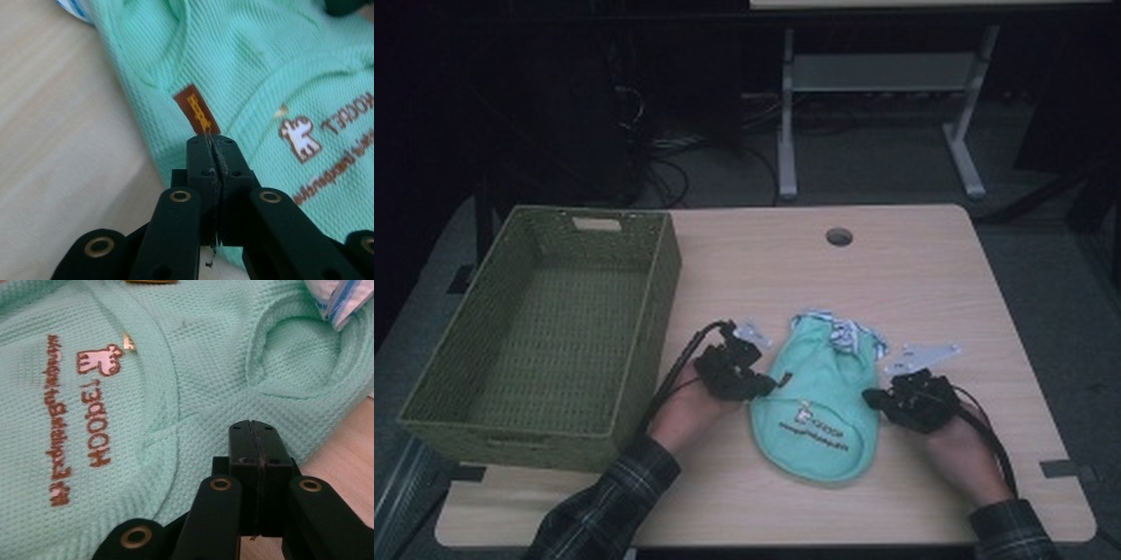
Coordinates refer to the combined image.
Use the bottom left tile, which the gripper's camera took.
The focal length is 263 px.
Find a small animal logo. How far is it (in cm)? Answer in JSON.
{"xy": [98, 360], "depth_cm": 13.0}
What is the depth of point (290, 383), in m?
0.113
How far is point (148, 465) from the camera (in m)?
0.093
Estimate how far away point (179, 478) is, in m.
0.091
